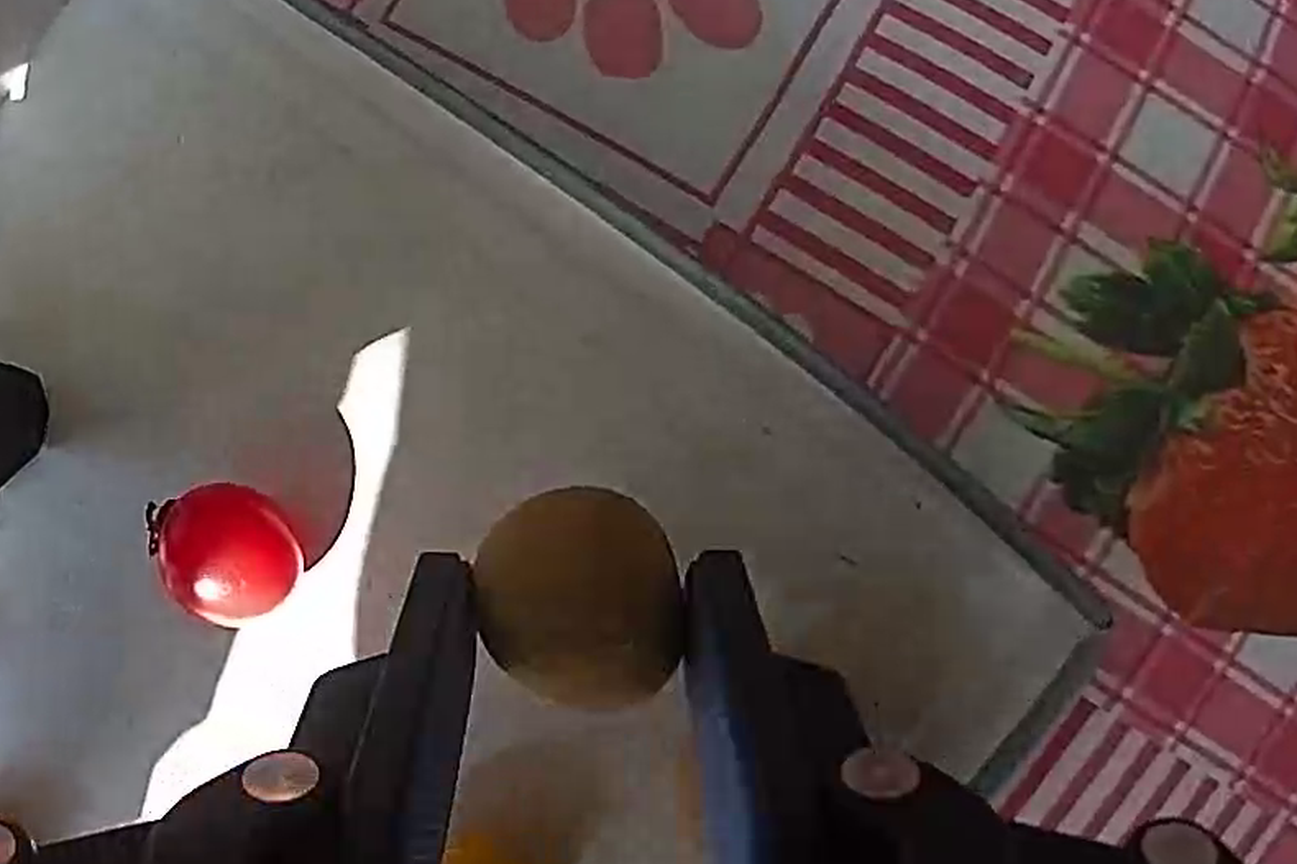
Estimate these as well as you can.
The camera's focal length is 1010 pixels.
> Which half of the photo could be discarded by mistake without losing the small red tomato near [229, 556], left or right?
right
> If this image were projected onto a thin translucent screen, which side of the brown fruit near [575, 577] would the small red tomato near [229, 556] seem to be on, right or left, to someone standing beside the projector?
left
